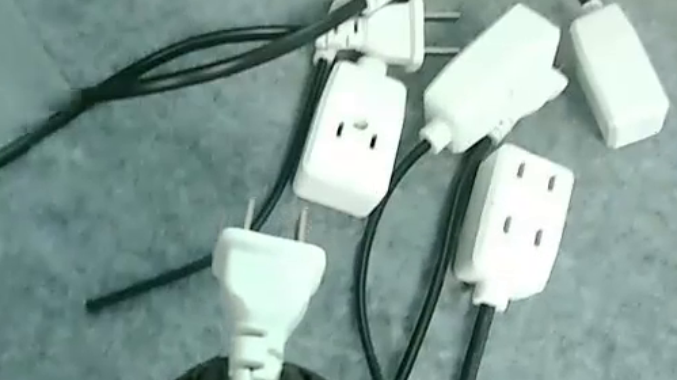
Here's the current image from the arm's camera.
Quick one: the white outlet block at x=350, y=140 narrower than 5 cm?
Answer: Yep
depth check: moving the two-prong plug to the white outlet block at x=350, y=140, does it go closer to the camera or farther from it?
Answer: Farther
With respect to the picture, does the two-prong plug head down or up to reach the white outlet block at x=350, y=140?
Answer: Up
